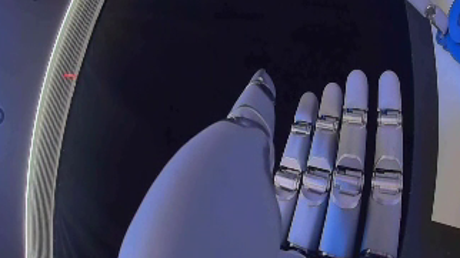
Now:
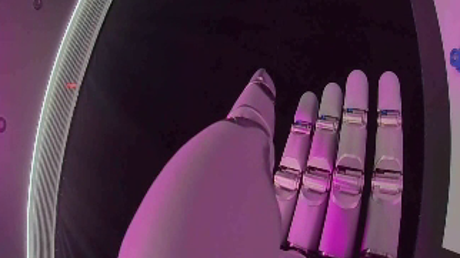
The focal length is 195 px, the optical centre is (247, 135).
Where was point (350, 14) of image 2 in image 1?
[346, 6]
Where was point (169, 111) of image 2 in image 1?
[166, 100]
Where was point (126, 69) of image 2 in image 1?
[124, 58]
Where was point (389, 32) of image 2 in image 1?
[384, 24]
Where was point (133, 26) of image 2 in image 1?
[131, 15]
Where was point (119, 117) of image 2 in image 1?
[117, 106]
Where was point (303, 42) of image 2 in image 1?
[299, 32]
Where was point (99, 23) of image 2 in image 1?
[96, 13]
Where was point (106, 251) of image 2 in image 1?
[104, 240]
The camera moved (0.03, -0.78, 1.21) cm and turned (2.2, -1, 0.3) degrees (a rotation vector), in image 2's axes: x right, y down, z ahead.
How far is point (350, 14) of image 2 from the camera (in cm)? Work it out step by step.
Match in image 1: (346, 6)
Lens distortion: too large to triangulate
Depth: about 53.5 cm
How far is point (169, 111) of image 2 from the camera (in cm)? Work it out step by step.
Match in image 1: (166, 100)
Lens distortion: too large to triangulate
Depth: about 71.6 cm
